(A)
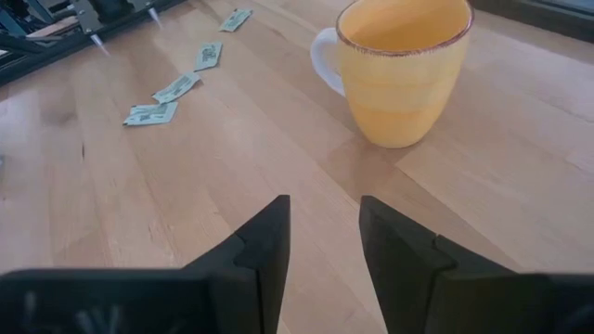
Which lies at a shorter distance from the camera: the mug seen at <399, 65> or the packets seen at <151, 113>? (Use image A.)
the mug

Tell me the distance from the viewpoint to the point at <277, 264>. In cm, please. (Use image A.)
8.1 cm

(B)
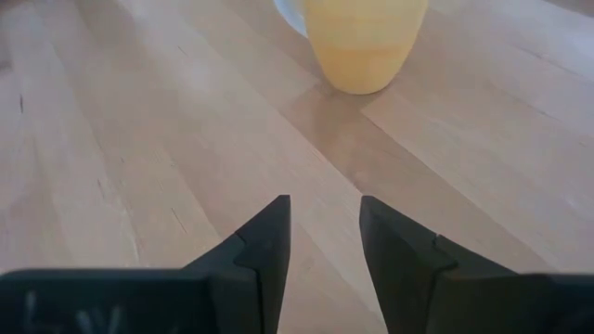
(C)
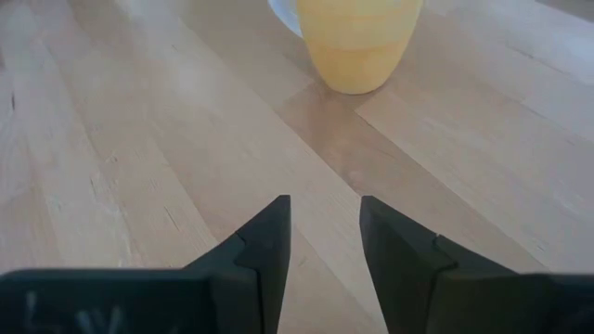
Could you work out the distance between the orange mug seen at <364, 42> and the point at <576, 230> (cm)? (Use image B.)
16.8 cm

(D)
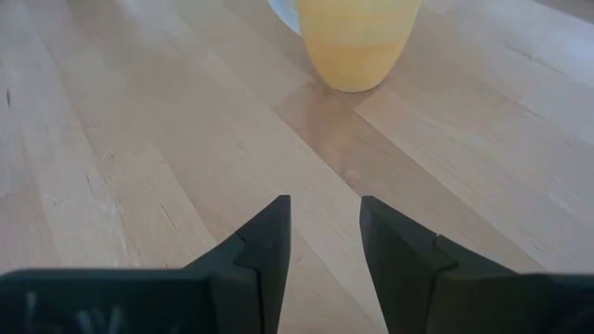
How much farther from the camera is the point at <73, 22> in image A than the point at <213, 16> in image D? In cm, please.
22.9 cm

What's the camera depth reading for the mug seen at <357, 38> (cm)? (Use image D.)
19.2 cm

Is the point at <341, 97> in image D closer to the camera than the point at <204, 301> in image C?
no

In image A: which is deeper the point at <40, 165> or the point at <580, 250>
the point at <40, 165>

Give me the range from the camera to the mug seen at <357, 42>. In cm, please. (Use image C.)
19.3 cm

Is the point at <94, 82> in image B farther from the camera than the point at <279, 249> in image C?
yes

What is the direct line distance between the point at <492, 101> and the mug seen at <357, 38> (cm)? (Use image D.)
12.0 cm

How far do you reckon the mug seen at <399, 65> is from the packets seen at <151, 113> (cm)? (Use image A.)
29.7 cm

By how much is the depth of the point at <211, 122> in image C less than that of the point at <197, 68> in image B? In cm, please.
4.3 cm

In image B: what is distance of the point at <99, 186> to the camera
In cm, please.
23.9 cm

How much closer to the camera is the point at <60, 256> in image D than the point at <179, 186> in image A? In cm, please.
7.8 cm

